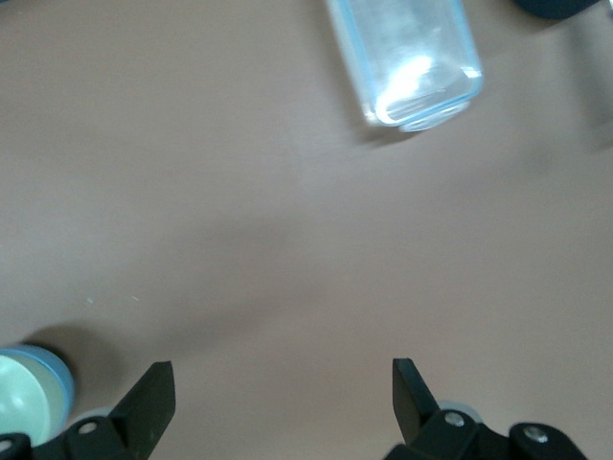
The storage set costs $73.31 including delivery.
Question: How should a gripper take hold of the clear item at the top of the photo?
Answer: Gently, by its opposite sides

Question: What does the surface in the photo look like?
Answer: It is a plain, smooth, greyish-beige surface with soft shadows on it.

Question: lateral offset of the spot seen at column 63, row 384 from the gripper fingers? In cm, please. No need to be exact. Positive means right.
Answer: -29

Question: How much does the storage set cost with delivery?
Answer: $73.31

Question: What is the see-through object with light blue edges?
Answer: It looks like a clear plastic container.

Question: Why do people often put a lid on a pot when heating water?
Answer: A lid keeps heat in, so the water boils sooner.

